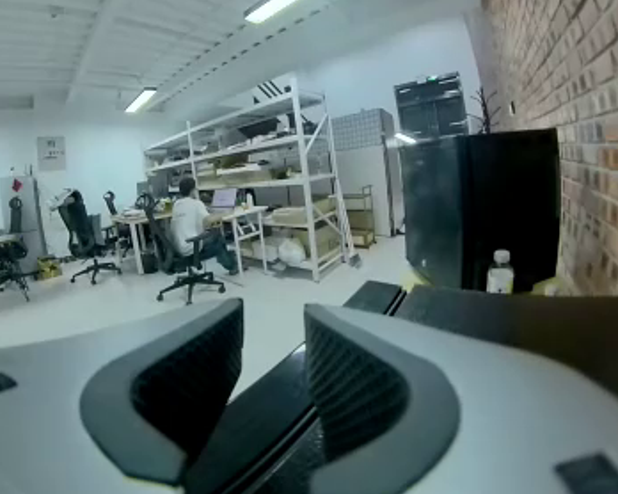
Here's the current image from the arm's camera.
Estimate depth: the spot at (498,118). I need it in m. 2.39
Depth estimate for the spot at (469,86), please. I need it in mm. 2900
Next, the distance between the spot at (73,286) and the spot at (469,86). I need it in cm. 576
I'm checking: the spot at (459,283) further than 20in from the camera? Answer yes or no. Yes
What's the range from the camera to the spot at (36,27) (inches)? 48
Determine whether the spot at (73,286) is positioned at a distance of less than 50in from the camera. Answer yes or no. No
